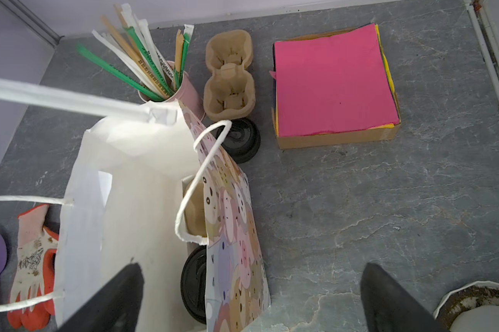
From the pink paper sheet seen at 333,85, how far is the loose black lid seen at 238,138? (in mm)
Approximately 203mm.
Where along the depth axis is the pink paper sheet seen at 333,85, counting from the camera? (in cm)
Approximately 49cm.
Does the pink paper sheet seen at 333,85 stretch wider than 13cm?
Yes.
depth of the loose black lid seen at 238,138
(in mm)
Approximately 503mm.
